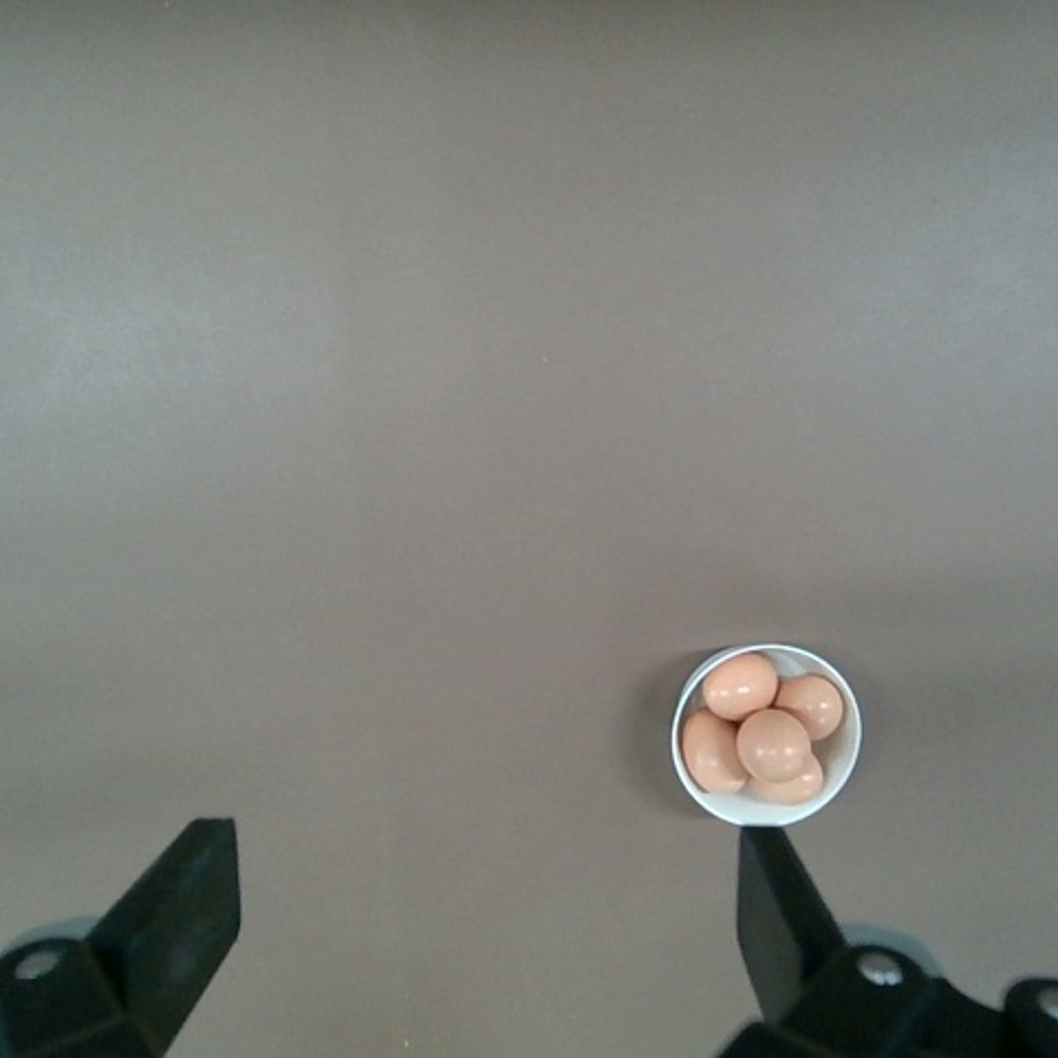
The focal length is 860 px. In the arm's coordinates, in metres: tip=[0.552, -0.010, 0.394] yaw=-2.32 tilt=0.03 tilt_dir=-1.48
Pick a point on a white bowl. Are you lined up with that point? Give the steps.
White bowl: at (838, 750)
Spot straight below the gripper: (518, 566)
Offset right in the picture ≈ 0.204 m
Offset up in the picture ≈ -0.119 m
Picture right, in the arm's axes = (cos(yaw), sin(yaw)) = (cos(-2.32), sin(-2.32)) = (-0.681, -0.732)
Picture up, in the arm's axes = (-sin(yaw), cos(yaw)) = (0.732, -0.681)
Move = offset right * picture right + offset up * picture up = 0.204 * (-0.681, -0.732) + (-0.119) * (0.732, -0.681) = (-0.226, -0.068) m
New position = tip + move = (0.552, -0.010) + (-0.226, -0.068) = (0.326, -0.078) m
Distance to move = sqrt((-0.226)^2 + (-0.068)^2) = 0.236 m
Lined up (within 0.02 m)? 0.236 >= 0.02, so no
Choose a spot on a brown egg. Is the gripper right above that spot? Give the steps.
Brown egg: at (739, 688)
Spot straight below the gripper: (518, 566)
Offset right in the picture ≈ 0.135 m
Offset up in the picture ≈ -0.074 m
Picture right, in the arm's axes = (cos(yaw), sin(yaw)) = (cos(-2.32), sin(-2.32)) = (-0.681, -0.732)
Picture up, in the arm's axes = (-sin(yaw), cos(yaw)) = (0.732, -0.681)
Move = offset right * picture right + offset up * picture up = 0.135 * (-0.681, -0.732) + (-0.074) * (0.732, -0.681) = (-0.146, -0.048) m
New position = tip + move = (0.552, -0.010) + (-0.146, -0.048) = (0.406, -0.058) m
Distance to move = sqrt((-0.146)^2 + (-0.048)^2) = 0.154 m
Lined up (within 0.02 m)? 0.154 >= 0.02, so no
